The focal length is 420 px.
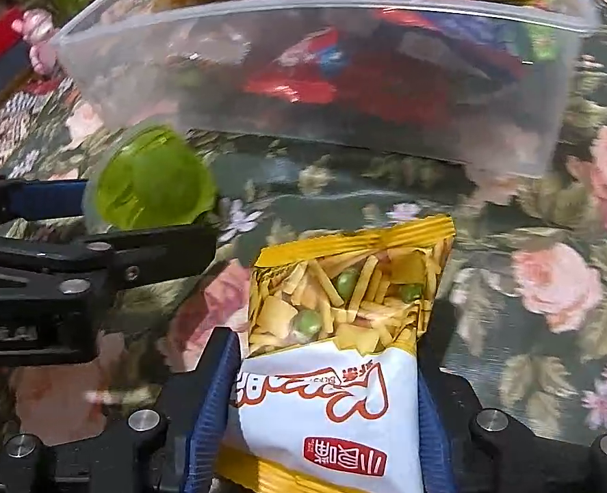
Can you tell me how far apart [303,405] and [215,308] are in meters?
0.06

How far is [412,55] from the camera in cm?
12.5

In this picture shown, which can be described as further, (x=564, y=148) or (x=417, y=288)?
(x=564, y=148)

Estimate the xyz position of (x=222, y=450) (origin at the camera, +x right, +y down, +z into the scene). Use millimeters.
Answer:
(-22, 54, 102)

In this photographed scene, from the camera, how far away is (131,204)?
158 mm

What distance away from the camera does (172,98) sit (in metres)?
0.20

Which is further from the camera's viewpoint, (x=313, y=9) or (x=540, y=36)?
(x=313, y=9)

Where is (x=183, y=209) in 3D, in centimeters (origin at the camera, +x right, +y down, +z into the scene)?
(-4.9, -1.5, 16.6)

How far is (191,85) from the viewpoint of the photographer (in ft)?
0.60

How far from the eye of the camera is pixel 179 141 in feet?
0.55

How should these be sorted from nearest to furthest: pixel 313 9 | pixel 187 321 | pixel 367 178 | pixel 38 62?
pixel 313 9, pixel 187 321, pixel 367 178, pixel 38 62

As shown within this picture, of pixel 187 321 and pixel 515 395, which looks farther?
pixel 187 321

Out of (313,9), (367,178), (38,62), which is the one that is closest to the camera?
(313,9)

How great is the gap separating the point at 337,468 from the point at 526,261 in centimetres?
9.8

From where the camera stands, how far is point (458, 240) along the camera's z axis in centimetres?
15.0

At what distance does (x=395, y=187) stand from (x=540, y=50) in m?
0.08

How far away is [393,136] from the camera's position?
0.544ft

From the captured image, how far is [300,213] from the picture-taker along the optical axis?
0.565 feet

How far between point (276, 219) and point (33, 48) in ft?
3.74

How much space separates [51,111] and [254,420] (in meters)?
0.31

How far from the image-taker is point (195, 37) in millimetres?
154

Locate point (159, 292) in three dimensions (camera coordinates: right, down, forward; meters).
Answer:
(-0.057, 0.018, 0.160)
